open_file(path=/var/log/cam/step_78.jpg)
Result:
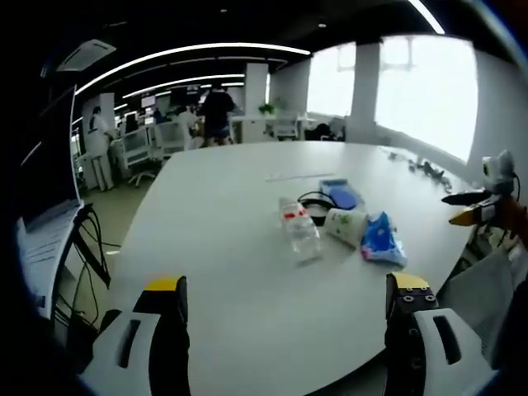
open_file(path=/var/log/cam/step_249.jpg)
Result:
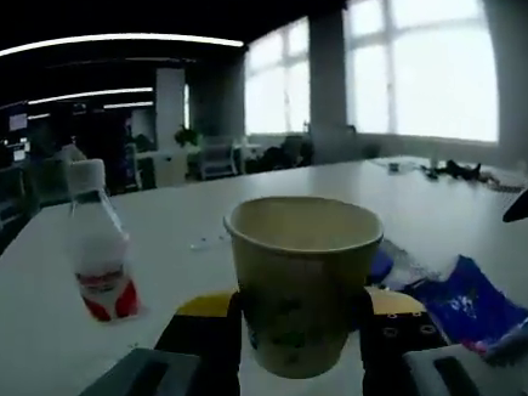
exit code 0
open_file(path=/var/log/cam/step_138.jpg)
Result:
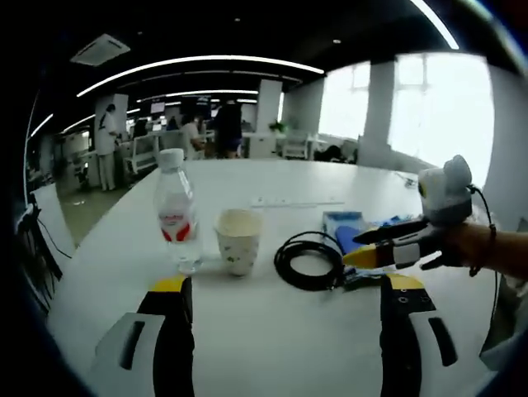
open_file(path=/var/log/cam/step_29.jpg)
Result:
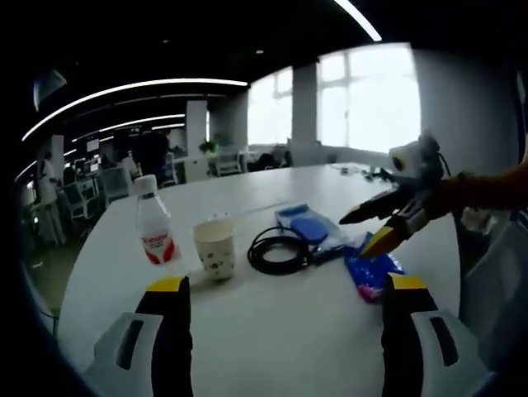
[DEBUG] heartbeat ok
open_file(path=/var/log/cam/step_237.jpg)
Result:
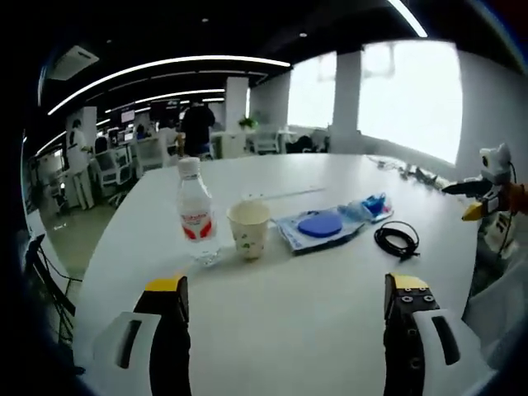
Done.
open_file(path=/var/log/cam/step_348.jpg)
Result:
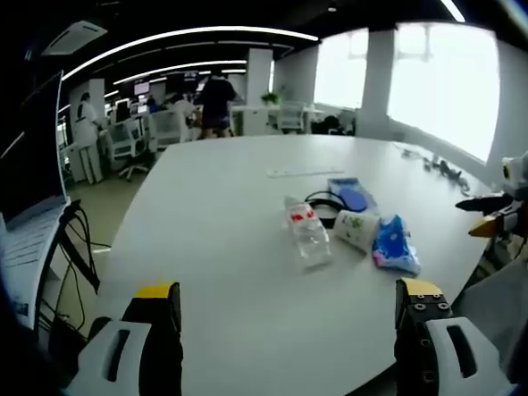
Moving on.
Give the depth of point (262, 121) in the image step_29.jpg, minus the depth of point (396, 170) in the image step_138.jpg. 1.67 meters
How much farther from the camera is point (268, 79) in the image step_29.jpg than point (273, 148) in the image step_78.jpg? 2.37 meters
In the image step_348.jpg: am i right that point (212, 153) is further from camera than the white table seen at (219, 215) yes
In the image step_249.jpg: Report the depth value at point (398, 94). 2.18 meters
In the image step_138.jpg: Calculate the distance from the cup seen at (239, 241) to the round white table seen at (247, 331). 0.11 meters
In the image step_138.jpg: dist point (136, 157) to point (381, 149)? 3.33 meters
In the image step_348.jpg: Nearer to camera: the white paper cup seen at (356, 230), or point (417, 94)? the white paper cup seen at (356, 230)
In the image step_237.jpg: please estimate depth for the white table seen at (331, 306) 0.21 meters
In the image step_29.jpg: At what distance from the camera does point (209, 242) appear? 0.22 meters
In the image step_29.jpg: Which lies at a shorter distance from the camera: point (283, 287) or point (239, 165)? point (283, 287)
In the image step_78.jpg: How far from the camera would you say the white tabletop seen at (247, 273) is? 0.28 meters
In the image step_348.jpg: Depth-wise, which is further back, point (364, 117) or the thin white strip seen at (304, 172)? point (364, 117)
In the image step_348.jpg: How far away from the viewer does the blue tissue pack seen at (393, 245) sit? 0.31 meters
